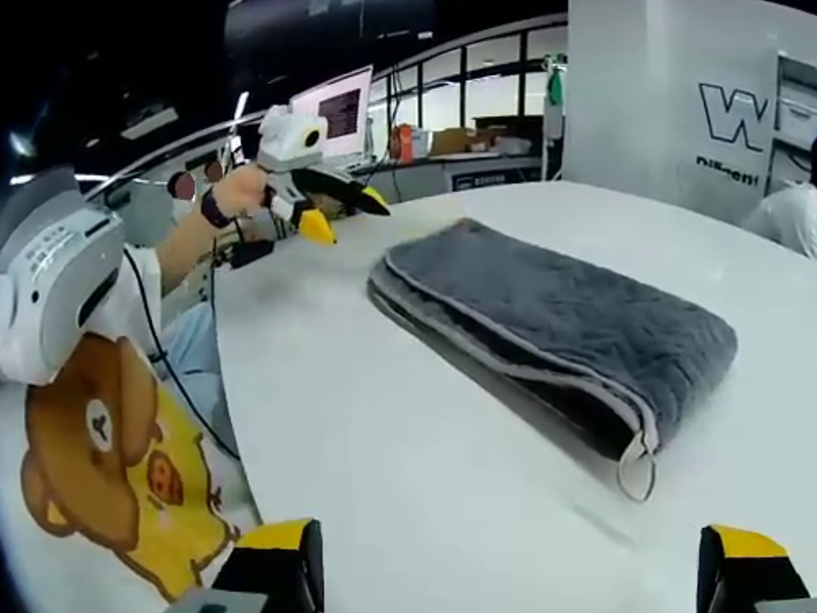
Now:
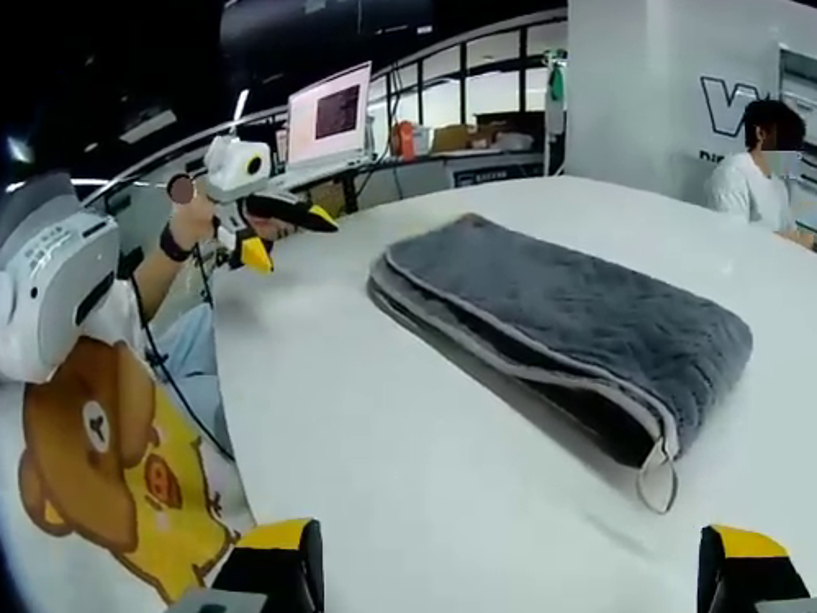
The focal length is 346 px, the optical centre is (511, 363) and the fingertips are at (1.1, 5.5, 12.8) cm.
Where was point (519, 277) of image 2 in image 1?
[513, 281]
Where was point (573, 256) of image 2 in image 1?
[564, 261]
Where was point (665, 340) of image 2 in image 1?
[649, 341]
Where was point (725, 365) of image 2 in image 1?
[707, 365]
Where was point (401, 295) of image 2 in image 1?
[400, 297]
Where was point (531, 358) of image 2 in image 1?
[521, 357]
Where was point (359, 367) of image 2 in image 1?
[359, 366]
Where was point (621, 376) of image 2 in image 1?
[605, 374]
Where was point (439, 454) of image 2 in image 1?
[435, 447]
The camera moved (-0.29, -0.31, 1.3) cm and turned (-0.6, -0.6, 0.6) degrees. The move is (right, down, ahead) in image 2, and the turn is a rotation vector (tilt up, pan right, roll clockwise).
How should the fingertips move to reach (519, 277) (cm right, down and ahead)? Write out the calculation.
Match in image 1: (513, 281)
Lens distortion: small
Corrected for the turn = (513, 281) rotated by (0.6, 0.6, -0.6) degrees = (516, 277)
Shift in x = 516 - 519 = -3 px, too small to triangulate
Estimated depth ~ 29.2 cm
Right of the camera = (x - centre x) * depth / focal length = (519 - 511) * 29.2 / 346 = 0.7 cm
Down from the camera = (y - centre y) * depth / focal length = (277 - 363) * 29.2 / 346 = -7.3 cm
From the fingertips = (right, down, depth) - fingertips = (0.7, -7.3, 29.2) - (1.1, 5.5, 12.8) = (-0.4, -12.8, 16.4) cm
Would closing now pinch that exact spot? no
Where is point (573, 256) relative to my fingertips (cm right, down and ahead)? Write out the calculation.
Match in image 1: (564, 261)
Lens distortion: small
Corrected for the turn = (564, 261) rotated by (0.6, 0.6, -0.6) degrees = (567, 256)
Shift in x = 567 - 573 = -6 px, too small to triangulate
Estimated depth ~ 32.1 cm
Right of the camera ~ 6.0 cm
Down from the camera ~ -10.4 cm
From the fingertips = (right, down, depth) - fingertips = (6.0, -10.4, 32.1) - (1.1, 5.5, 12.8) = (4.9, -15.9, 19.3) cm
Would closing now pinch that exact spot? no
